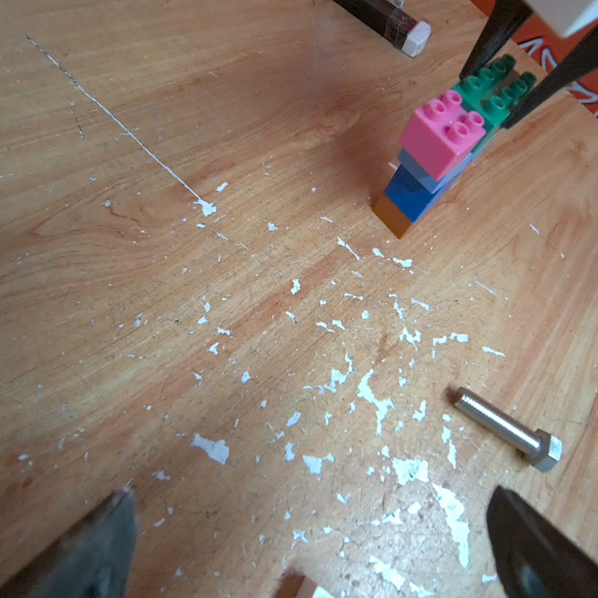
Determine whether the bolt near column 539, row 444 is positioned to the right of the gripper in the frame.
yes
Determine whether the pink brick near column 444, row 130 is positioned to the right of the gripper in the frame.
yes
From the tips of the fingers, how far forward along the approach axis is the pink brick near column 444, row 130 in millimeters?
around 164 millimetres
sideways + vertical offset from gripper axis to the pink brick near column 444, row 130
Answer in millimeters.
right 79 millimetres, up 80 millimetres
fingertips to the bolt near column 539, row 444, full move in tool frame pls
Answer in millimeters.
right 141 millimetres, down 81 millimetres, forward 95 millimetres
